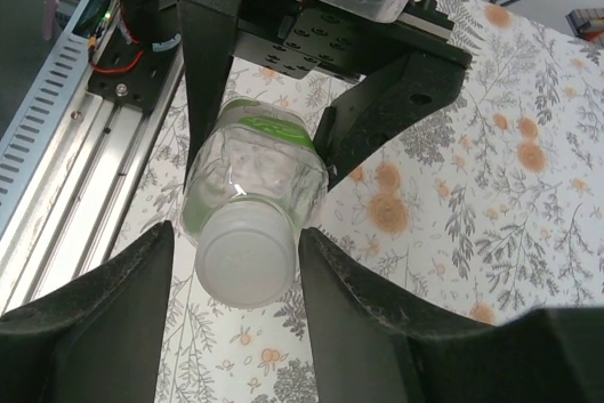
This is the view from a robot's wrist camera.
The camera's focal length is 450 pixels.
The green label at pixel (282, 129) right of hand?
yes
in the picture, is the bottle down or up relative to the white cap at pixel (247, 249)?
up
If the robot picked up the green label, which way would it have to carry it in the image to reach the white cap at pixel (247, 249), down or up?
down
